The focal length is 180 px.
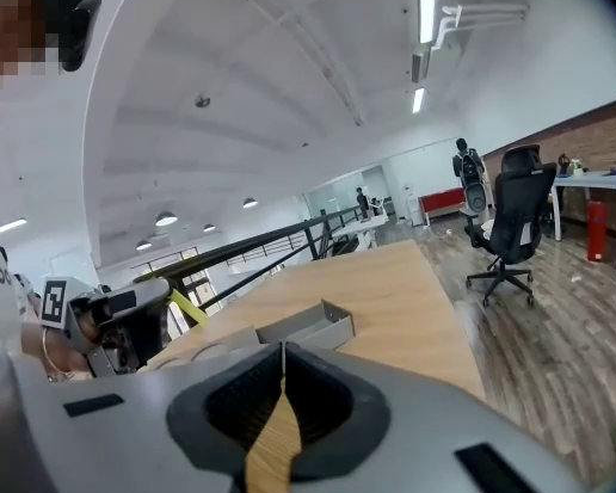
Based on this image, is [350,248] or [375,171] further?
[375,171]

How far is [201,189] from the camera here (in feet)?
17.061

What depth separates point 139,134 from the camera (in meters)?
2.102

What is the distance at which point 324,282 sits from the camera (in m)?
0.699

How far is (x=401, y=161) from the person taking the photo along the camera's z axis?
4.709 m

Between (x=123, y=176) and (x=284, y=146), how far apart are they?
175.19 inches

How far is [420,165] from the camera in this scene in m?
4.470

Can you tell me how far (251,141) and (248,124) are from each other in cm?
72.9

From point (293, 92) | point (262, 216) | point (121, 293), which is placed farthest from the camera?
point (262, 216)

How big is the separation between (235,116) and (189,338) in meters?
4.037

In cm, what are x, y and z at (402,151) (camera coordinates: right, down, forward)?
(272.7, -269.0, 459.0)

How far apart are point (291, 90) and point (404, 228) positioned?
4.360 m

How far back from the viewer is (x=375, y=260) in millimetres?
761

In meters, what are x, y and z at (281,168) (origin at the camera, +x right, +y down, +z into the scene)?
(-0.962, -2.924, 6.435)

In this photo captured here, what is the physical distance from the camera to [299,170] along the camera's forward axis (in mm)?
6188

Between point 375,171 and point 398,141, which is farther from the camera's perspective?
point 375,171

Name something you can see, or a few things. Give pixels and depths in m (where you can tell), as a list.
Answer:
- office chair [506, 228]
- box [308, 325]: 0.402 m

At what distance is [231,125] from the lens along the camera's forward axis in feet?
10.734
